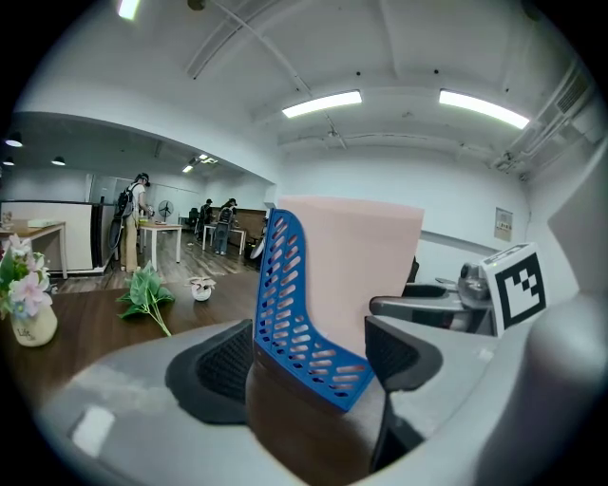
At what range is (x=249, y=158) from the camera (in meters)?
2.595

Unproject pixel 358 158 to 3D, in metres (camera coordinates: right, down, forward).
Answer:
(0.999, -1.809, 2.531)

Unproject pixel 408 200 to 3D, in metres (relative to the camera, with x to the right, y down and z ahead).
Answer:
(1.743, -0.828, 2.170)

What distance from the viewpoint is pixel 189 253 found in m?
2.865

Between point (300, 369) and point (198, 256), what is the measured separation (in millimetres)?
3672

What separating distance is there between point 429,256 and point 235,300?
289.9cm

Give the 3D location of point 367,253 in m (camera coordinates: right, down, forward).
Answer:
(0.072, 0.008, 0.170)

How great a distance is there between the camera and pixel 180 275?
5.875 ft

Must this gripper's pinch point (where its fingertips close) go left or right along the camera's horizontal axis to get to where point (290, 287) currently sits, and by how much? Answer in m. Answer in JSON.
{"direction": "left", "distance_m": 0.039}

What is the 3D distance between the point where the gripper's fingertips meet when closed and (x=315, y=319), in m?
0.111

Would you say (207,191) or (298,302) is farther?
(207,191)

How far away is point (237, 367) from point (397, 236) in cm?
18.7

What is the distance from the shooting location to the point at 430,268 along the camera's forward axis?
208.3 cm

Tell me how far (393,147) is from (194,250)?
17.121 ft

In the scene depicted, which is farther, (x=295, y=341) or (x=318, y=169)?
(x=318, y=169)

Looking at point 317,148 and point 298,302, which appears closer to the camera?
point 298,302

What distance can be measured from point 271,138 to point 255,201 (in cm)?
176.3

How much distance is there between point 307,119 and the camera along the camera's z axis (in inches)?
89.13

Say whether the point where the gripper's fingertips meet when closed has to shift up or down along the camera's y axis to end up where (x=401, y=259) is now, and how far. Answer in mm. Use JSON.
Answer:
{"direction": "up", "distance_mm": 40}

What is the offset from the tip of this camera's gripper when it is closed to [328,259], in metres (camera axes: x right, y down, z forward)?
(0.019, -0.036, 0.090)

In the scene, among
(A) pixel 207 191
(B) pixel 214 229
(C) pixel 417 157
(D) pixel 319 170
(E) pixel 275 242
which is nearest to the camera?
(E) pixel 275 242

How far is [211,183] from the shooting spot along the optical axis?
4677mm

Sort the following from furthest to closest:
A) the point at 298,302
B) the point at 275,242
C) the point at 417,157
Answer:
1. the point at 417,157
2. the point at 275,242
3. the point at 298,302

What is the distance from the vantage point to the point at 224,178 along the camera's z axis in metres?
4.542

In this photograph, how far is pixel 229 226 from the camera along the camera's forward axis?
3335mm

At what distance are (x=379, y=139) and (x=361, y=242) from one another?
10.070ft

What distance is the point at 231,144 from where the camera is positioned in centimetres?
218.4
